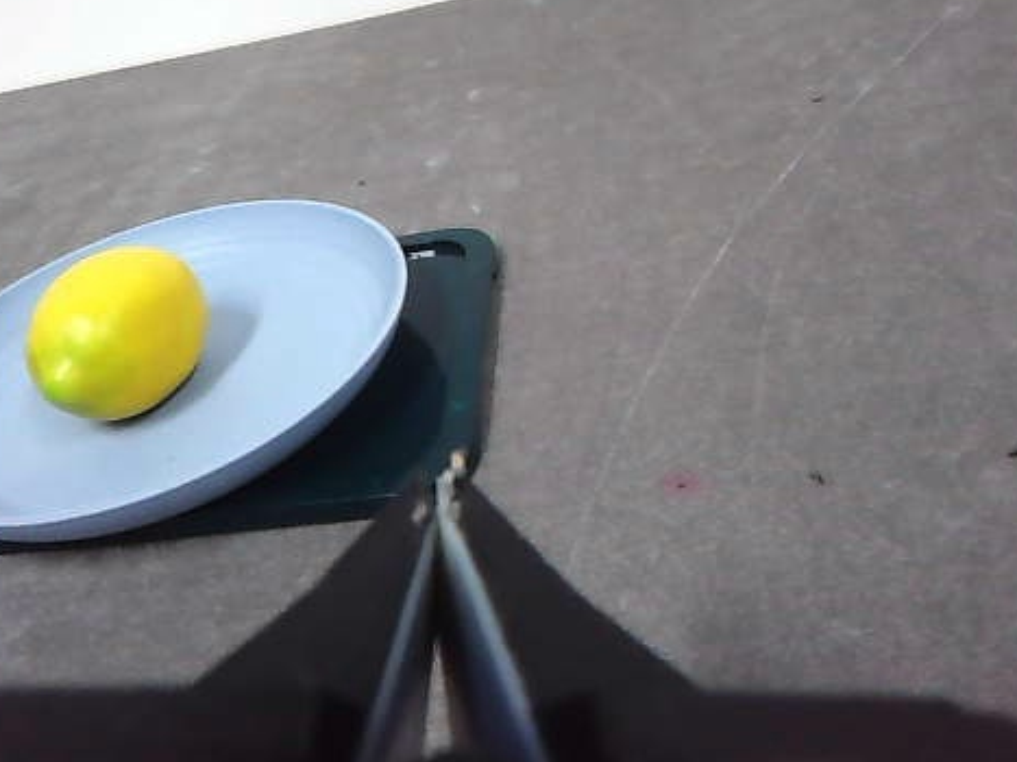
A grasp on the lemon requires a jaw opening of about 2.4 inches.
